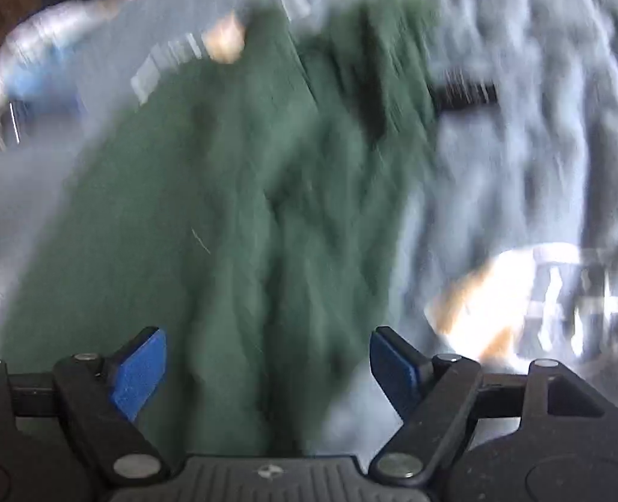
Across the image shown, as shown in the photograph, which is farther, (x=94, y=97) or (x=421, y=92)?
(x=94, y=97)

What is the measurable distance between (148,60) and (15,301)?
31.3cm

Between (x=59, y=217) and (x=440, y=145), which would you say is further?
(x=59, y=217)

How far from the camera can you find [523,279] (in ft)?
0.571

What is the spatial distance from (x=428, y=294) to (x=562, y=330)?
6.3cm

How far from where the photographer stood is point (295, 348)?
18.8 cm

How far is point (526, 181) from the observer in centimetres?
18.9

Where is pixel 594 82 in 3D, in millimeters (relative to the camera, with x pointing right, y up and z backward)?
(151, 84, -186)

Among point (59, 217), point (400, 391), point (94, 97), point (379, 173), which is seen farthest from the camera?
point (94, 97)

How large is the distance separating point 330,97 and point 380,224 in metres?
0.089

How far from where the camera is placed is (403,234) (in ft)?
0.697

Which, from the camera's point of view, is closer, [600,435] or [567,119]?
[600,435]

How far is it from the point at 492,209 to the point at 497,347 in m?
0.063

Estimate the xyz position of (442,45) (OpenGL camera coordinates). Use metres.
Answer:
(0.088, 0.130, -0.256)

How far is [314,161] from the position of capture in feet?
0.744

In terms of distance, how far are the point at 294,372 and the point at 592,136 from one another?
17.7 cm

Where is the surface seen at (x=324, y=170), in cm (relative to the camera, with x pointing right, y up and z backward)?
(0.8, 4.0, -22.1)

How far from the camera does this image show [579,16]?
0.680 ft

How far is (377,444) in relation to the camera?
0.176 metres

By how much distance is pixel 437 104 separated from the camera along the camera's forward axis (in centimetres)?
23.2

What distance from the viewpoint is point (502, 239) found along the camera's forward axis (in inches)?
7.27

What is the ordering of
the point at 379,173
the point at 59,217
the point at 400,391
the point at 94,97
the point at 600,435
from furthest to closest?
the point at 94,97 → the point at 59,217 → the point at 379,173 → the point at 400,391 → the point at 600,435

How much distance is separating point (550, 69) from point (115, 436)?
25.2 cm
